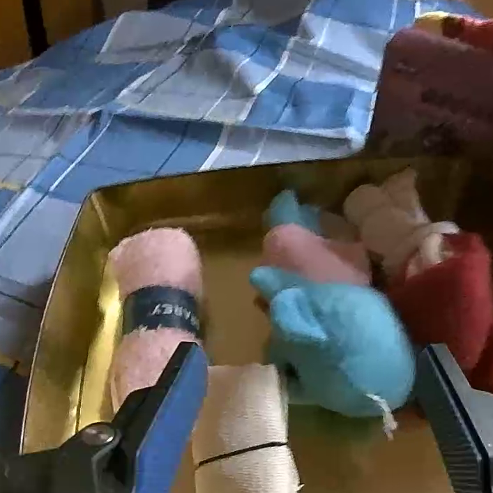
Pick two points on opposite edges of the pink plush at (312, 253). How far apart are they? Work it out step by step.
True span ≈ 6.3 cm
Edges: (264, 239), (370, 271)
Apparent span = √((370 - 264)² + (271 - 239)²) = 111 px
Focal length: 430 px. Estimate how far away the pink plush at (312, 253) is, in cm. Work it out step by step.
Depth = focal length · true span / apparent span = 430 · 6.3 / 111 = 24.4 cm
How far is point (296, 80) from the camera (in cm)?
49.4
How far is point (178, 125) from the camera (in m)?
0.41
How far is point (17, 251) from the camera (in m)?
0.28
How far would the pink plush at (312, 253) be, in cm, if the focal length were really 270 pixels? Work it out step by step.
Depth = focal length · true span / apparent span = 270 · 6.3 / 111 = 15.3 cm
